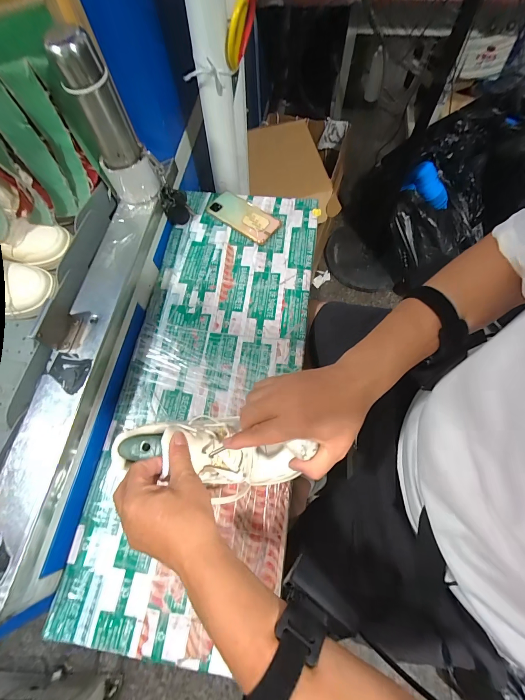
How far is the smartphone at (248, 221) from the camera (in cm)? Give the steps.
Edges: (213, 199), (272, 234)
True span parallel to the image plane ≈ 15.2 cm
Span in pixels = √((272 − 213)² + (234 − 199)²) = 69 px
Focal length ≈ 300 px
Depth = focal length × true span ÷ span in pixels = 300 × 15.2 ÷ 69 = 66.1 cm
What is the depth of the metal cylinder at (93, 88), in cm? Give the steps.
Edges: (57, 25), (129, 167)
True span parallel to the image plane ≈ 25.5 cm
Span in pixels = √((129 − 57)² + (167 − 25)²) = 159 px
Depth = focal length × true span ÷ span in pixels = 300 × 25.5 ÷ 159 = 48.1 cm
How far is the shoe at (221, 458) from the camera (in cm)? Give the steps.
Edges: (110, 452), (315, 452)
True span parallel to the image plane ≈ 28.7 cm
Span in pixels = 315 − 110 = 205 px
Depth = focal length × true span ÷ span in pixels = 300 × 28.7 ÷ 205 = 42.0 cm
